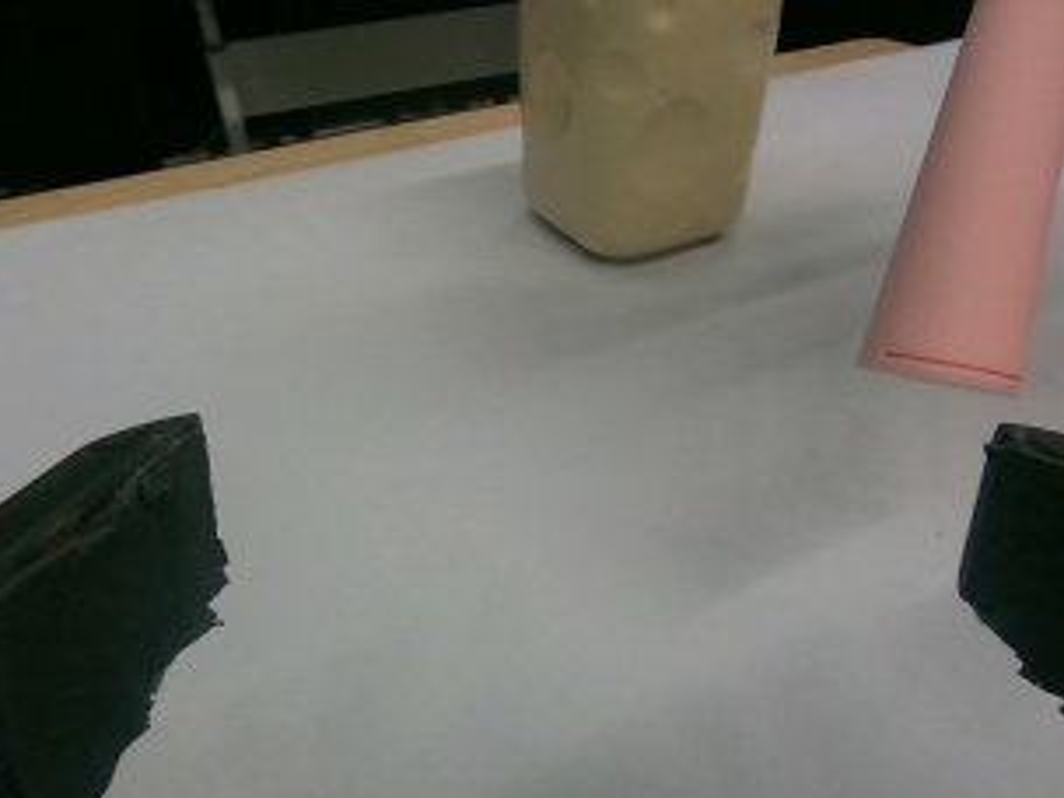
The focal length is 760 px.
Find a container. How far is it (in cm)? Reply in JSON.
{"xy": [645, 113], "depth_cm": 28.1}
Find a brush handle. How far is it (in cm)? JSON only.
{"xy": [985, 194], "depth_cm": 14.6}
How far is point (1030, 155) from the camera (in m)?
0.148
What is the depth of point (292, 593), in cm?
19.9
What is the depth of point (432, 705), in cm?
17.4
